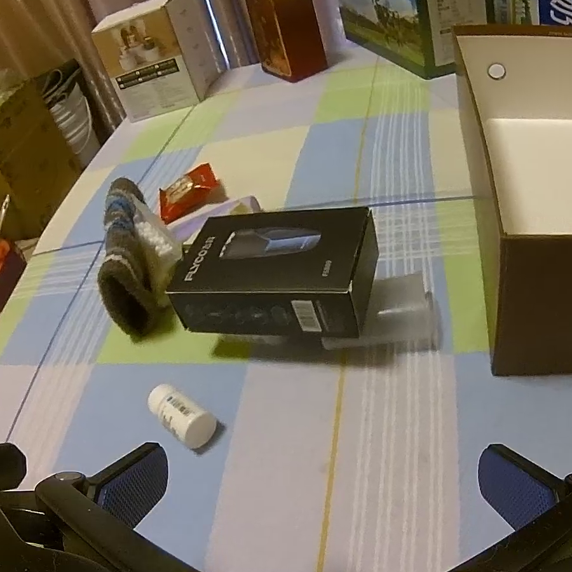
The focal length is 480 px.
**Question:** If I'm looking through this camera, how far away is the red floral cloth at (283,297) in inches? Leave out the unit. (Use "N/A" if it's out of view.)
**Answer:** N/A

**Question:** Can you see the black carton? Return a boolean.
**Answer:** true

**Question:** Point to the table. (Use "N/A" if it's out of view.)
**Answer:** (388,465)

